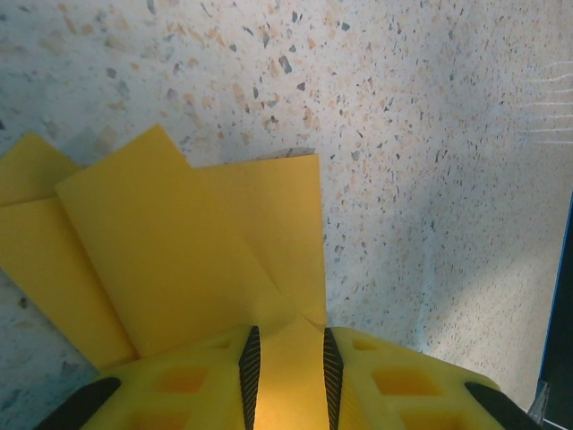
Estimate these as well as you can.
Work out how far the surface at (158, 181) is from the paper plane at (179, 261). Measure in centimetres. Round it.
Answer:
2 centimetres
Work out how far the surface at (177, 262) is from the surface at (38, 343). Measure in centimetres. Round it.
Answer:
3 centimetres
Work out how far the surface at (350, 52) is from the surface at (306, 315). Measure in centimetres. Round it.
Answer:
8 centimetres
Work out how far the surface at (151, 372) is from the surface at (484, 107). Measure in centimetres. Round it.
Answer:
20 centimetres
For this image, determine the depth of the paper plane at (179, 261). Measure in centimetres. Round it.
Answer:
8 centimetres
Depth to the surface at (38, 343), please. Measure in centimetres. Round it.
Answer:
6 centimetres
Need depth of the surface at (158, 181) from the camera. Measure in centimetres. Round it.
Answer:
7 centimetres
